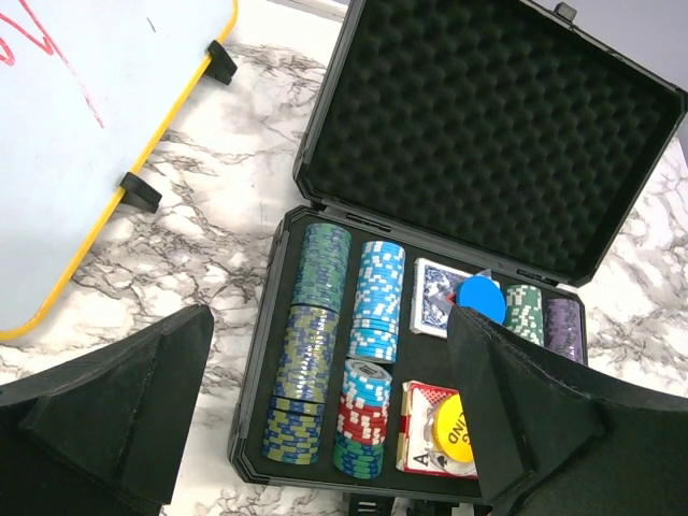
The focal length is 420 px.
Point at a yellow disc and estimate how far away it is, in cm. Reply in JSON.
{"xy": [449, 430], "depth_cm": 31.7}
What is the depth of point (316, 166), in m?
0.360
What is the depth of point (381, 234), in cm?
37.1
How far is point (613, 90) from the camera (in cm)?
39.4
